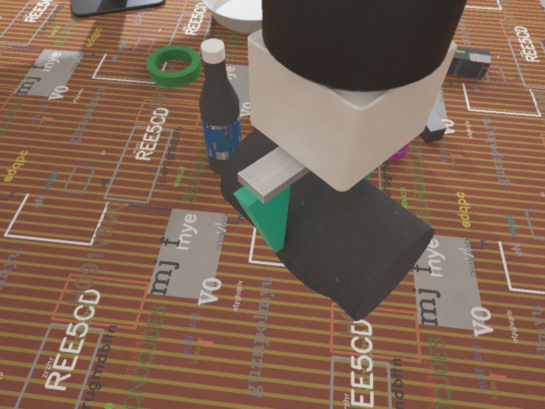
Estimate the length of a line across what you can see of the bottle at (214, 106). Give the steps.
Physical size ≈ 5.6 cm
Edges: (200, 109), (238, 103)
Size in the image = √((238 - 200)² + (109 - 103)²) = 38 px
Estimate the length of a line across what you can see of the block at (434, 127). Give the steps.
Physical size ≈ 4.8 cm
Edges: (427, 142), (439, 118)
Size in the image = √((439 - 427)² + (142 - 118)²) = 27 px
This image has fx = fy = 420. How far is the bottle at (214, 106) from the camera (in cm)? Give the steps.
Depth = focal length × physical size / size in the image = 420 × 5.6 / 38 = 61.9 cm
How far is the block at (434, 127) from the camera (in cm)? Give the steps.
Depth = focal length × physical size / size in the image = 420 × 4.8 / 27 = 74.7 cm
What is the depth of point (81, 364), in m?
0.540
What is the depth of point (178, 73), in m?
0.840
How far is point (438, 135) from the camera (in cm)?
76.6
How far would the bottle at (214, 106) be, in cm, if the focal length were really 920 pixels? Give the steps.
Depth = focal length × physical size / size in the image = 920 × 5.6 / 38 = 135.6 cm
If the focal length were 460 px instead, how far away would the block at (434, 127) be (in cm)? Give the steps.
Depth = focal length × physical size / size in the image = 460 × 4.8 / 27 = 81.8 cm
